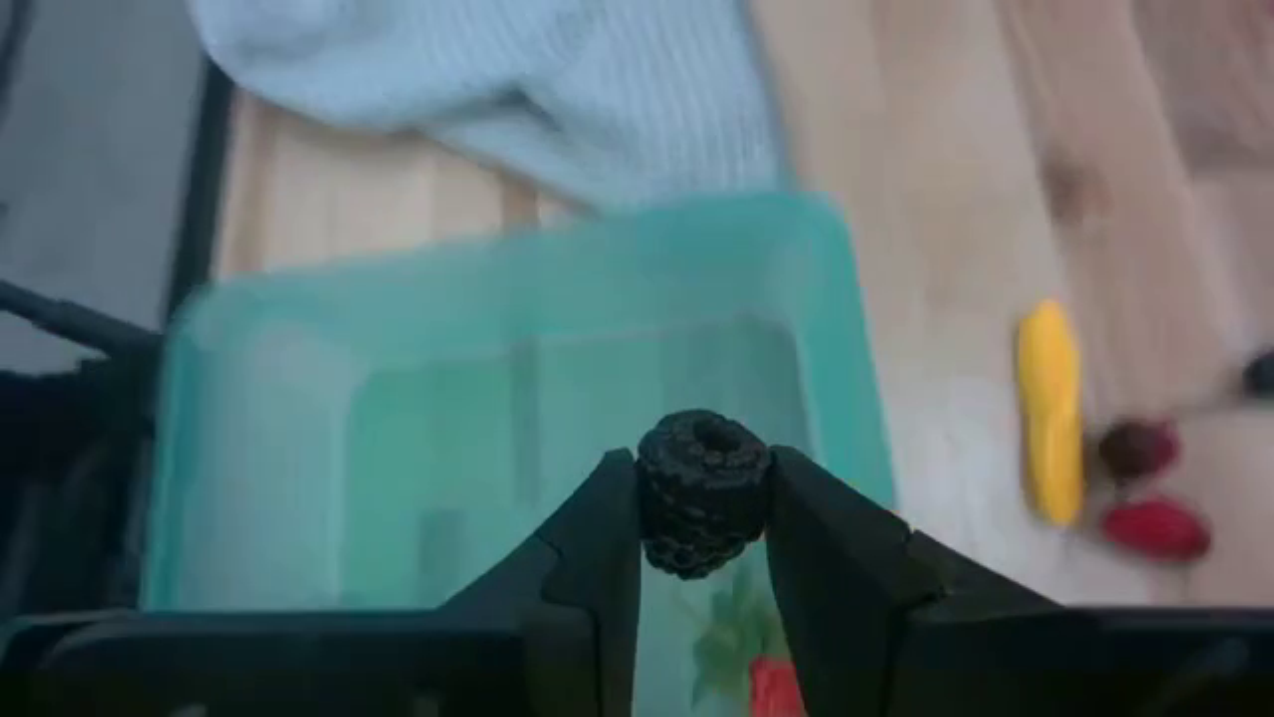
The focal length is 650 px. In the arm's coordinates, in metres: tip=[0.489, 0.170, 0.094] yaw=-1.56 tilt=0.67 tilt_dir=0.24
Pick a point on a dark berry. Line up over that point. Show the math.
Dark berry: pixel (701, 475)
Spot straight below the gripper: (700, 472)
Error right in the picture: about 0.002 m
Error up in the picture: about -0.002 m
Picture right, in the arm's axes = (cos(yaw), sin(yaw)) = (cos(-1.56), sin(-1.56)) = (0.011, -1.000)
Picture up, in the arm's axes = (-sin(yaw), cos(yaw)) = (1.000, 0.011)
Move = error right * picture right + error up * picture up = 0.002 * (0.011, -1.000) + (-0.002) * (1.000, 0.011) = (-0.002, -0.002) m
Target = tip + move = (0.489, 0.170) + (-0.002, -0.002) = (0.487, 0.168) m
Distance to move = sqrt((-0.002)^2 + (-0.002)^2) = 0.003 m
Lined up before moving (within 0.02 m)? 0.003 < 0.02, so yes
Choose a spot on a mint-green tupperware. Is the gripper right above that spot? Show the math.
Mint-green tupperware: pixel (460, 421)
Spot straight below the gripper: (700, 472)
Error right in the picture: about -0.093 m
Error up in the picture: about 0.033 m
Picture right, in the arm's axes = (cos(yaw), sin(yaw)) = (cos(-1.56), sin(-1.56)) = (0.011, -1.000)
Picture up, in the arm's axes = (-sin(yaw), cos(yaw)) = (1.000, 0.011)
Move = error right * picture right + error up * picture up = -0.093 * (0.011, -1.000) + 0.033 * (1.000, 0.011) = (0.032, 0.093) m
Target = tip + move = (0.489, 0.170) + (0.032, 0.093) = (0.521, 0.263) m
Distance to move = sqrt(0.032^2 + 0.093^2) = 0.098 m
Lined up (within 0.02 m)? 0.098 >= 0.02, so no
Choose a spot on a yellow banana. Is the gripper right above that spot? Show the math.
Yellow banana: pixel (1050, 407)
Spot straight below the gripper: (700, 472)
Error right in the picture: about 0.096 m
Error up in the picture: about 0.029 m
Picture right, in the arm's axes = (cos(yaw), sin(yaw)) = (cos(-1.56), sin(-1.56)) = (0.011, -1.000)
Picture up, in the arm's axes = (-sin(yaw), cos(yaw)) = (1.000, 0.011)
Move = error right * picture right + error up * picture up = 0.096 * (0.011, -1.000) + 0.029 * (1.000, 0.011) = (0.030, -0.096) m
Target = tip + move = (0.489, 0.170) + (0.030, -0.096) = (0.519, 0.074) m
Distance to move = sqrt(0.030^2 + (-0.096)^2) = 0.101 m
Lined up (within 0.02 m)? 0.101 >= 0.02, so no
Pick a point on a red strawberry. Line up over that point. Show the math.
Red strawberry: pixel (771, 684)
Spot straight below the gripper: (700, 472)
Error right in the picture: about 0.011 m
Error up in the picture: about -0.045 m
Picture right, in the arm's axes = (cos(yaw), sin(yaw)) = (cos(-1.56), sin(-1.56)) = (0.011, -1.000)
Picture up, in the arm's axes = (-sin(yaw), cos(yaw)) = (1.000, 0.011)
Move = error right * picture right + error up * picture up = 0.011 * (0.011, -1.000) + (-0.045) * (1.000, 0.011) = (-0.045, -0.011) m
Target = tip + move = (0.489, 0.170) + (-0.045, -0.011) = (0.444, 0.159) m
Distance to move = sqrt((-0.045)^2 + (-0.011)^2) = 0.046 m
Lined up before moving (within 0.02 m)? 0.046 >= 0.02, so no
